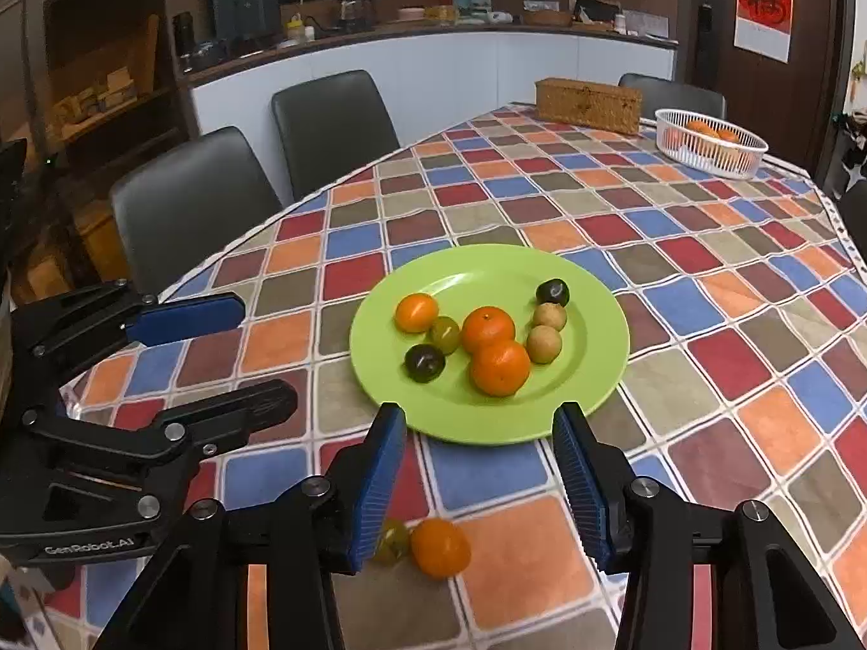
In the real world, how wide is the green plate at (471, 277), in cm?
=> 21.3 centimeters.
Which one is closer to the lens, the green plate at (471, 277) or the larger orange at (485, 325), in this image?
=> The larger orange.
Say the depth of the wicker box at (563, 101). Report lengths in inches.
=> 32.3 inches.
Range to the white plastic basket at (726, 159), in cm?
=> 61.6 centimeters.
